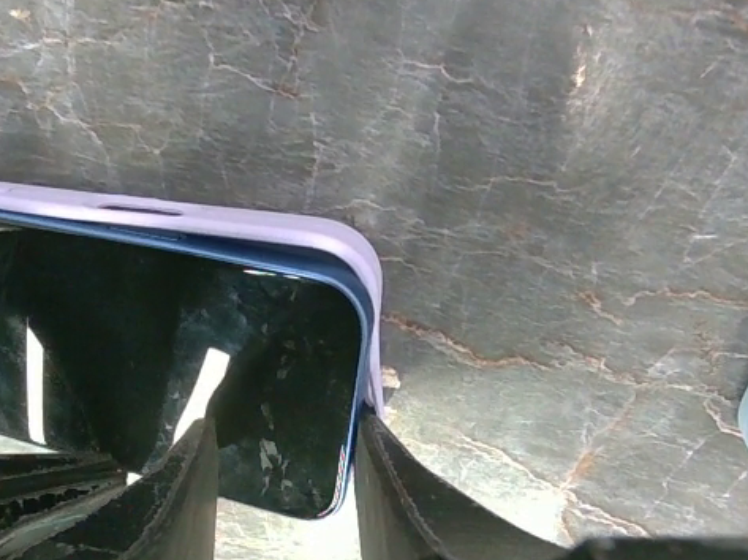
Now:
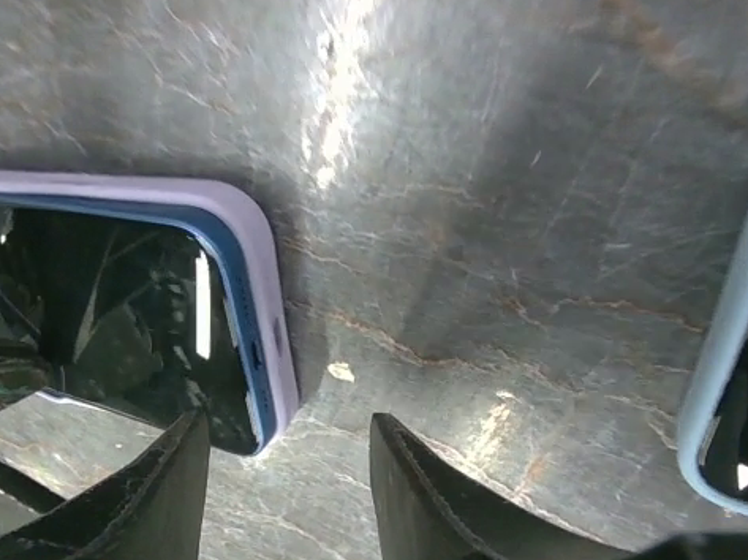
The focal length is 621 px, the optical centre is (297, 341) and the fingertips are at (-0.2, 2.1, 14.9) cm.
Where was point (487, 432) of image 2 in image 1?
[539, 430]
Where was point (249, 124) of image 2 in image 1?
[317, 110]
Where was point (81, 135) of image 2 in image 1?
[96, 121]
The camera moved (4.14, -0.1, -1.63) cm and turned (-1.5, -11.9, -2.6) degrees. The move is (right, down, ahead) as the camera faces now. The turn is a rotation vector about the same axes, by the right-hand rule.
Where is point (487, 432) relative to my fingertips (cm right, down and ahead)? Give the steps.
Match in image 1: (539, 430)
Lens distortion: small
With the camera's turn undone = (539, 430) rotated by (1.5, 11.9, 2.6) degrees = (697, 438)
Parallax in x = 697 - 487 = 210 px
Pixels from centre = 697 - 297 = 400 px
Depth = (focal length · move right - pixels from centre · move ahead) / parallax = (621 · 4.14 - 400 · (-1.63)) / 210 = (2570.94 - (-652)) / 210 = 3222.94 / 210 = 15.3 cm
Right of the camera = (x - centre x) · depth / focal length = (487 - 297) · 15.3 / 621 = 4.7 cm
Down from the camera = (y - centre y) · depth / focal length = (432 - 341) · 15.3 / 621 = 2.2 cm
Offset = (right, down, depth) - fingertips = (4.7, 2.2, 15.3) - (-0.2, 2.1, 14.9) = (4.9, 0.1, 0.4) cm
Between the fingers? maybe
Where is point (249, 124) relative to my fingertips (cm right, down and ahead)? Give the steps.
Match in image 1: (317, 110)
Lens distortion: small
With the camera's turn undone = (317, 110) rotated by (1.5, 11.9, 2.6) degrees = (461, 88)
Parallax in x = 461 - 249 = 212 px
Pixels from centre = 461 - 297 = 164 px
Depth = (focal length · move right - pixels from centre · move ahead) / parallax = (621 · 4.14 - 164 · (-1.63)) / 212 = (2570.94 - (-267.32)) / 212 = 2838.26 / 212 = 13.4 cm
Right of the camera = (x - centre x) · depth / focal length = (249 - 297) · 13.4 / 621 = -1.0 cm
Down from the camera = (y - centre y) · depth / focal length = (124 - 341) · 13.4 / 621 = -4.7 cm
Offset = (right, down, depth) - fingertips = (-1.0, -4.7, 13.4) - (-0.2, 2.1, 14.9) = (-0.8, -6.8, -1.5) cm
Between the fingers? no
